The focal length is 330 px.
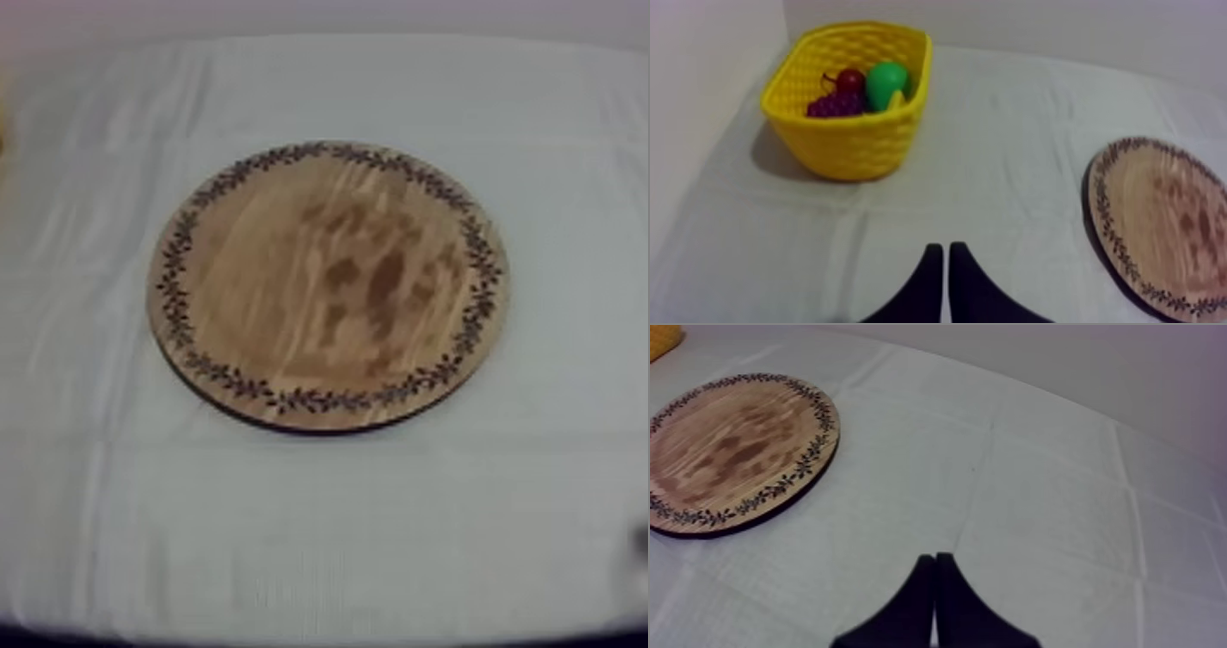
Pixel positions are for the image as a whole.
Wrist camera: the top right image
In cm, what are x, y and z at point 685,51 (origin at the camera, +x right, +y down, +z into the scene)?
(-34.9, -15.6, 34.2)

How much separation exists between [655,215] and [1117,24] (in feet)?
2.697

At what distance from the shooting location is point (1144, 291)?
29.0 cm

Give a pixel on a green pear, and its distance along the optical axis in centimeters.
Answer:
(886,84), 41.9 centimeters

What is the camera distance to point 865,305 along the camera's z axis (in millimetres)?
298

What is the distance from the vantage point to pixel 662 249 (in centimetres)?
31.3

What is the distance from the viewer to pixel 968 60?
1.919ft

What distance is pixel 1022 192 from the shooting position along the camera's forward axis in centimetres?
39.0

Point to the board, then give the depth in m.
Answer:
(1165, 224), 0.350 m

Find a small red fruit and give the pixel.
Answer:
(850, 81)

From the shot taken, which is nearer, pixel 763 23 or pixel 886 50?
pixel 886 50

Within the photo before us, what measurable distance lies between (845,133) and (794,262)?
152mm

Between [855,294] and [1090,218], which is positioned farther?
[1090,218]

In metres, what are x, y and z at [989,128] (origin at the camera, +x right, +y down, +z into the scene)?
(0.071, -0.051, 0.464)

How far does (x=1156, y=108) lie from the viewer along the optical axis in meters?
0.514

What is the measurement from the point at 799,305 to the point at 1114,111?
0.534 m

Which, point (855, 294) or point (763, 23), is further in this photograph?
point (763, 23)

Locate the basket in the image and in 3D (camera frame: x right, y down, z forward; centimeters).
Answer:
[852, 142], at (-8.5, -2.2, 32.0)

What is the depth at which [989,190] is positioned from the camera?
39.3 cm

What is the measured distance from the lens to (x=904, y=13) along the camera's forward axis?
0.582 metres

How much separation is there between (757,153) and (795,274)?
8.08 inches
